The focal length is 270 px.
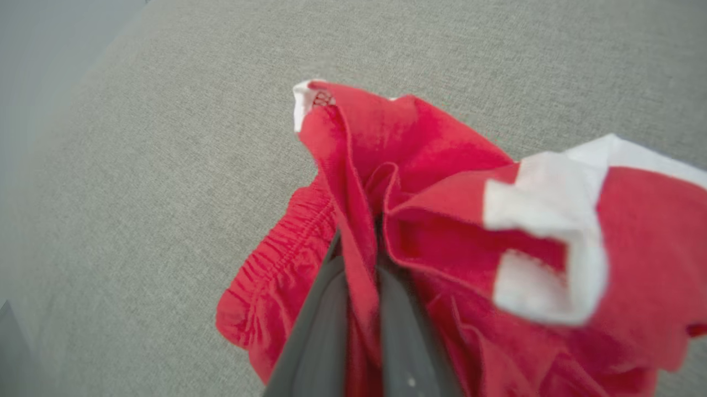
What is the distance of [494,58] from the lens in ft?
0.644

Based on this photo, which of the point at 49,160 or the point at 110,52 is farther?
the point at 110,52

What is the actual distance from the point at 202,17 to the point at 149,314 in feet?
1.126

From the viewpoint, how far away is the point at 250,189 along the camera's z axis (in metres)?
0.196

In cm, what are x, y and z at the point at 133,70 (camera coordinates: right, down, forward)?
(-26.8, -15.6, 32.2)

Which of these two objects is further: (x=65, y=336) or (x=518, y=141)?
(x=65, y=336)

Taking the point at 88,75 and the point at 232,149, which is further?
the point at 88,75

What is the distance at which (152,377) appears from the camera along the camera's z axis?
0.167 metres

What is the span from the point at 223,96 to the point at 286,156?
10.5 cm

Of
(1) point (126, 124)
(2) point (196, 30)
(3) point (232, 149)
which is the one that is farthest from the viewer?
(2) point (196, 30)

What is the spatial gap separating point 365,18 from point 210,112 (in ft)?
0.549

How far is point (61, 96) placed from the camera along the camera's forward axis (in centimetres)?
37.4

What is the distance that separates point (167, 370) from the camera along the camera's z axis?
0.165m

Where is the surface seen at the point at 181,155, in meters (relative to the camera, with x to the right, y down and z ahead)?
(-0.146, -0.036, 0.230)

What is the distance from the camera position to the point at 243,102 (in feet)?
0.774

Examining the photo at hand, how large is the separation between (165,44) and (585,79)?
42.8cm

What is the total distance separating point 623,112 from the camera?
0.158 m

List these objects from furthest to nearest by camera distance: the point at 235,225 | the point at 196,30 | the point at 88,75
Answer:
the point at 88,75 → the point at 196,30 → the point at 235,225

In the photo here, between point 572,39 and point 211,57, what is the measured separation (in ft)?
1.057

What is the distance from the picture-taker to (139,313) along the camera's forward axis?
0.609ft

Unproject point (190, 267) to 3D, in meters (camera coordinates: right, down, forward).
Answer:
(-0.112, 0.048, 0.185)

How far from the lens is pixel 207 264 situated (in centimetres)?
18.2

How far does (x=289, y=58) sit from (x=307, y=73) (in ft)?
0.107
